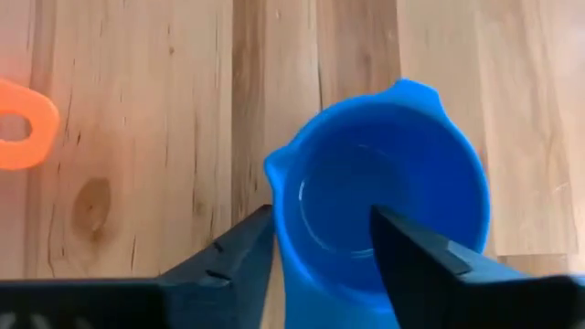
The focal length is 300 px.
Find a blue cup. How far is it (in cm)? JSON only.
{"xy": [380, 152], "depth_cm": 13.9}
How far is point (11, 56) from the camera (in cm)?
14.5
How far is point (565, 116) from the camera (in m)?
0.159
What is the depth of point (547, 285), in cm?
4.0
